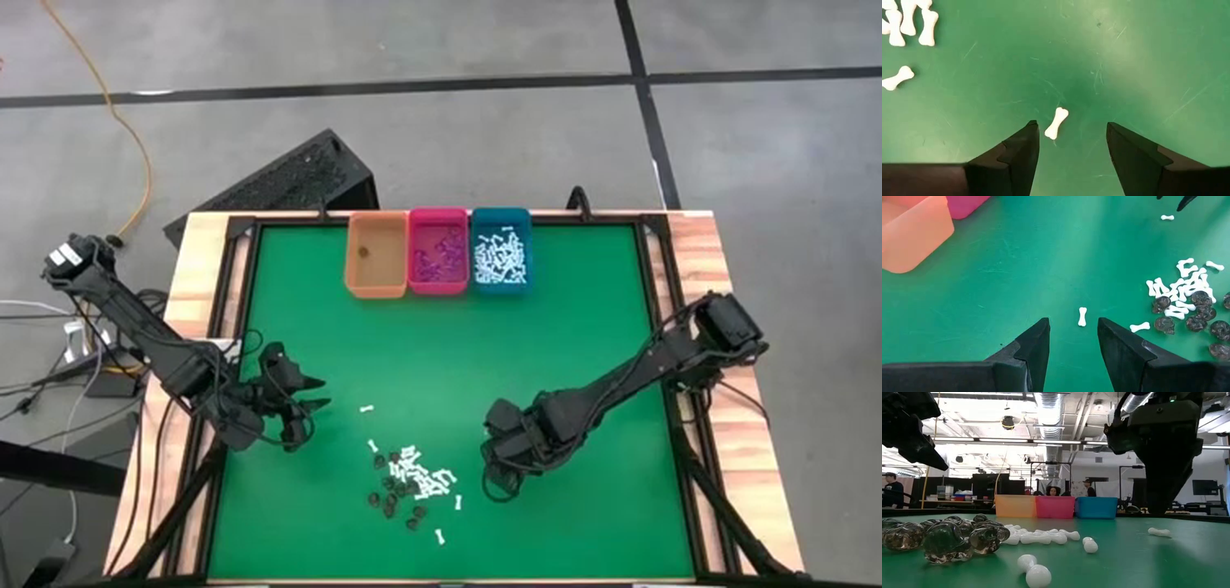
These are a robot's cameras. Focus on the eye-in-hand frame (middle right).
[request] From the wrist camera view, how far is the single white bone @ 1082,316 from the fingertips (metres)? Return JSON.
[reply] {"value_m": 0.122}
